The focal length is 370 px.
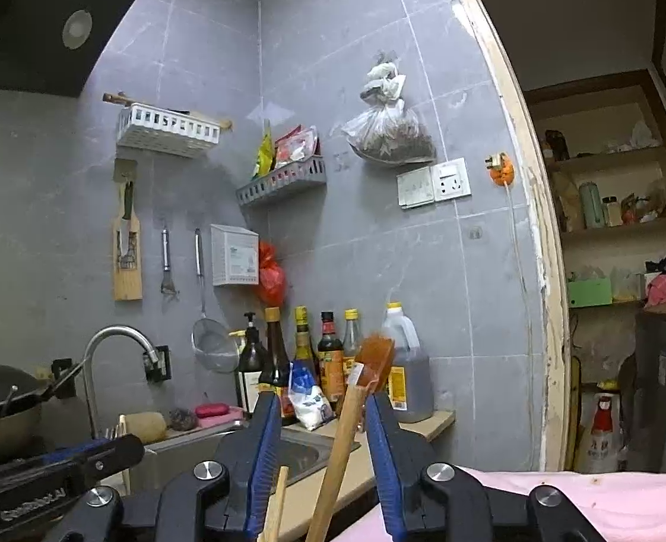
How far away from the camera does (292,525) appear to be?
0.352m

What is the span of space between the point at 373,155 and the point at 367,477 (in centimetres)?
65.0

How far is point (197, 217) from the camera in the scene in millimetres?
930

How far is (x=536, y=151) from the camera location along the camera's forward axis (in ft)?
2.181

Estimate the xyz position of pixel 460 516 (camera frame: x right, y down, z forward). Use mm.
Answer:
(29, 52, 63)

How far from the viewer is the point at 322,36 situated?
1.010m

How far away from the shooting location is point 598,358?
4.885ft

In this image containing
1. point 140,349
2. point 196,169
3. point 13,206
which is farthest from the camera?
point 196,169

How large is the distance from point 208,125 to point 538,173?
0.781 m

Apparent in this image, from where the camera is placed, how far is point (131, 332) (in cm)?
55.1

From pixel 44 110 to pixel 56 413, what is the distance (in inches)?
27.54

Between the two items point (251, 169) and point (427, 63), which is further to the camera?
point (251, 169)

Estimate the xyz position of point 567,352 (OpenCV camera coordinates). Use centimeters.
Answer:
(48.7, 15.3, 62.7)

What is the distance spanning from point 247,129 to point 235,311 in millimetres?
595

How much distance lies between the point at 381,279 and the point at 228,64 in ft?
2.961

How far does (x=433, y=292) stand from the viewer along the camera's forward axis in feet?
2.580

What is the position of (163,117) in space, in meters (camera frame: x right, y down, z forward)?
(-0.393, -0.372, 0.746)

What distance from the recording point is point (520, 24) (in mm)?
1465

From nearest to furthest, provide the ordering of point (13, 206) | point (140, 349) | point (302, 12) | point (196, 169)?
point (13, 206), point (140, 349), point (196, 169), point (302, 12)

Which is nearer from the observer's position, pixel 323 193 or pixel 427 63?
pixel 427 63

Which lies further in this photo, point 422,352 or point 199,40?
point 199,40

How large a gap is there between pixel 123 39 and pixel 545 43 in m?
2.064

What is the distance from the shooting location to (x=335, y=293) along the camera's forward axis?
95.3 centimetres
